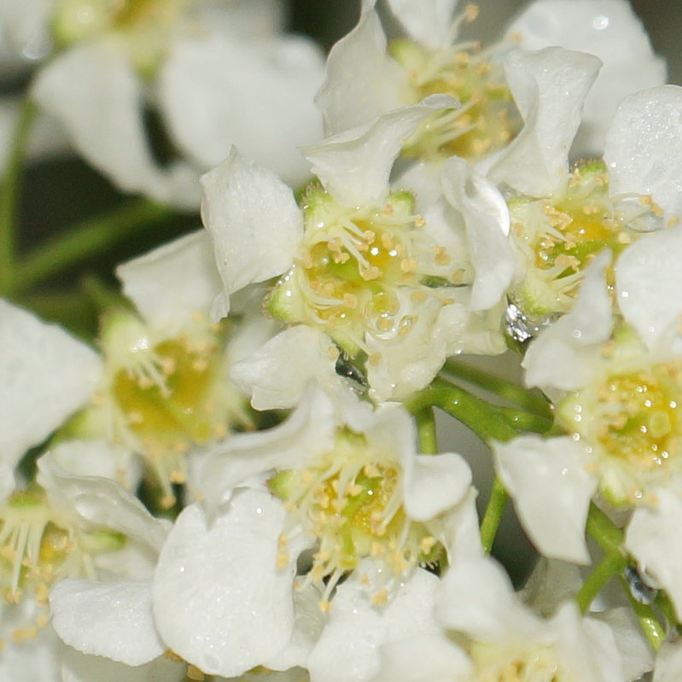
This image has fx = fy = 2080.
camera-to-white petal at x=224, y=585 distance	2.6 inches
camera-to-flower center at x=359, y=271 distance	2.8 inches
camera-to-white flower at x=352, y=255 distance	2.8 inches
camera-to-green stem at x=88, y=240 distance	3.4 inches
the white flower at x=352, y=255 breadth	0.4 inches
